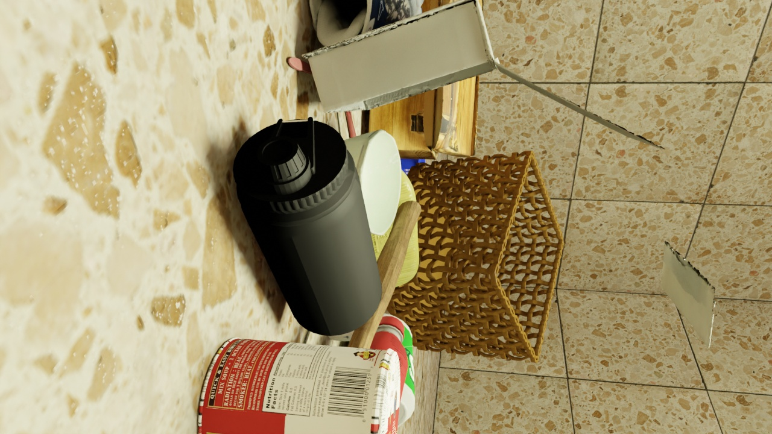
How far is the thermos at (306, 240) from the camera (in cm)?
42.8
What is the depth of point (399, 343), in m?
0.671
